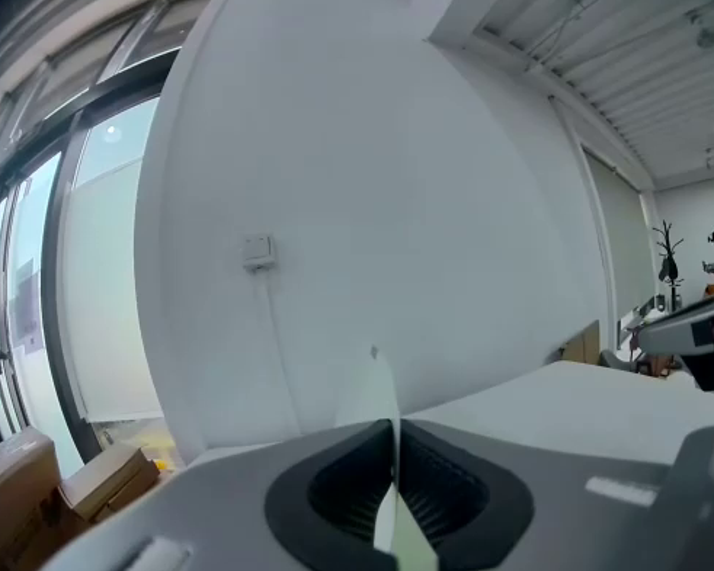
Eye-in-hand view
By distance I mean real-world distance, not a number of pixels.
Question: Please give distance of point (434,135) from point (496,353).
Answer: About 86.0 centimetres apart.

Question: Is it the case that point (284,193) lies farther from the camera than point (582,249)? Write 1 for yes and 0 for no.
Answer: 0

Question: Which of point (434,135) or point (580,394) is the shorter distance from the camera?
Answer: Looks like point (580,394).

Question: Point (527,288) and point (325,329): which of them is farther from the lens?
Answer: It would be point (527,288).

